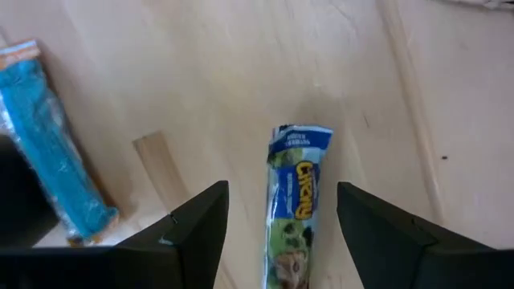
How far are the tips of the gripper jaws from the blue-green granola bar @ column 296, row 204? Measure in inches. roughly 1.2 in
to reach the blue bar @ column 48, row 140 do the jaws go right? no
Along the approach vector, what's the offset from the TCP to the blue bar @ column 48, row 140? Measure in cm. roughly 4.9 cm
